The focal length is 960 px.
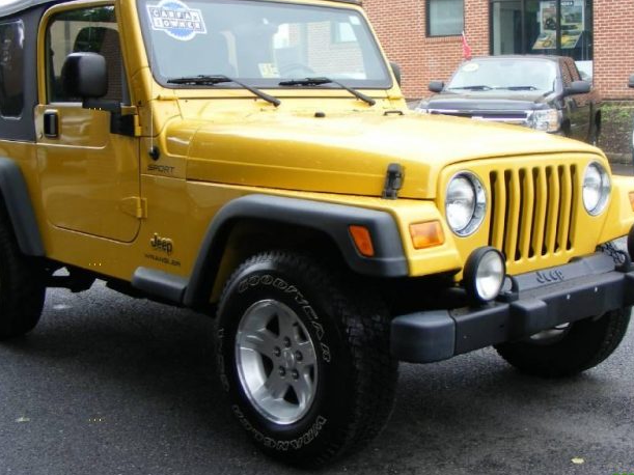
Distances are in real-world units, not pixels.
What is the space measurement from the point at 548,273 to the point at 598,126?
12499 millimetres

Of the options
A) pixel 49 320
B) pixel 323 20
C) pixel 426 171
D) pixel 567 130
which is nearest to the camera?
pixel 426 171

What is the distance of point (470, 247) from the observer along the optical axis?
3746 mm

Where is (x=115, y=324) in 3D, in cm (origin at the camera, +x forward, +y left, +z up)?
(638, 134, -58)

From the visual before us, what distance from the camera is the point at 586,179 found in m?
4.29

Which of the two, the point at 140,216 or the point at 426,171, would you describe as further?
the point at 140,216

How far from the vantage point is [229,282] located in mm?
4035

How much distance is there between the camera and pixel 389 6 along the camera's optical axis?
24891 millimetres

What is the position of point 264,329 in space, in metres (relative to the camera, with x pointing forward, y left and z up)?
(4.00, 0.22, -0.38)

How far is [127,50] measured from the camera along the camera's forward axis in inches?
183

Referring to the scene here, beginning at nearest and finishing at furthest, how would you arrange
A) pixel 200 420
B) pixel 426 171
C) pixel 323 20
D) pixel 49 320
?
1. pixel 426 171
2. pixel 200 420
3. pixel 323 20
4. pixel 49 320

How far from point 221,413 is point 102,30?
203 centimetres

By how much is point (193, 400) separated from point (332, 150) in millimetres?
1654

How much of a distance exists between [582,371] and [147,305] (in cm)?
318

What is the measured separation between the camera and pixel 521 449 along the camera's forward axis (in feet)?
13.7

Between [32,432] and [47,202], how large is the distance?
1.45m

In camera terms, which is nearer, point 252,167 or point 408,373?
point 252,167

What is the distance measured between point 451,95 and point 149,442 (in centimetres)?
988

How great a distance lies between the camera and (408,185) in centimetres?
365

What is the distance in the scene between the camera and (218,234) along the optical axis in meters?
4.09

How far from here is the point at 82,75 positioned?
14.5 feet

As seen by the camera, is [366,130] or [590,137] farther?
[590,137]

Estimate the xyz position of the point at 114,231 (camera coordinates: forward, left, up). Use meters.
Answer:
(4.81, 1.02, 0.03)
